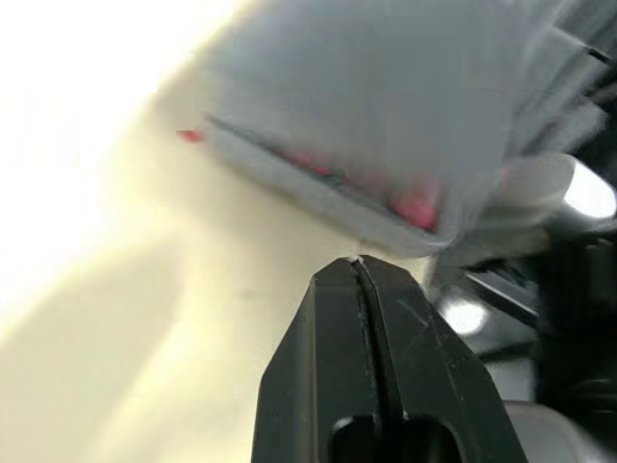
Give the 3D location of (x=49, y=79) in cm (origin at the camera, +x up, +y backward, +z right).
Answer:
(6.1, -18.9, -10.5)

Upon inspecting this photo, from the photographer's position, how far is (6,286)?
5.70 inches

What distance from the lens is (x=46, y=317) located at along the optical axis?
144mm

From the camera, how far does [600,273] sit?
29.1 cm

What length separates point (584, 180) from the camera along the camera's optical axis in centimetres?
36.6

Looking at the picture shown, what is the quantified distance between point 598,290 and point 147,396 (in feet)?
0.875

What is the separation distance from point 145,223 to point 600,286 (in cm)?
26.7

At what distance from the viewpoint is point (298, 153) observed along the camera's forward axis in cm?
19.4

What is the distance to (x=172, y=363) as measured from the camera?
15.0 centimetres

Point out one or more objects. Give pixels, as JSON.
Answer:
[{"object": "case", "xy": [382, 96]}]

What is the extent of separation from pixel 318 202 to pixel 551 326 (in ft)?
0.764

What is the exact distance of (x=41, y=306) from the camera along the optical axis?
14.5 cm

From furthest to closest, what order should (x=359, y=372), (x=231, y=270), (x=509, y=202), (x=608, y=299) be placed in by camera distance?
(x=509, y=202) > (x=608, y=299) > (x=231, y=270) > (x=359, y=372)

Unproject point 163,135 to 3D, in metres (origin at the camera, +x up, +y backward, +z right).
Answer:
(0.039, -0.191, -0.059)

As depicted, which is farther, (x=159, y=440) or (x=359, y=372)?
(x=159, y=440)

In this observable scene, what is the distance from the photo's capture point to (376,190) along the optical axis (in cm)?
19.4

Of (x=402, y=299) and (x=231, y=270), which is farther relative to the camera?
(x=231, y=270)

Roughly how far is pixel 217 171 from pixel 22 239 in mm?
73
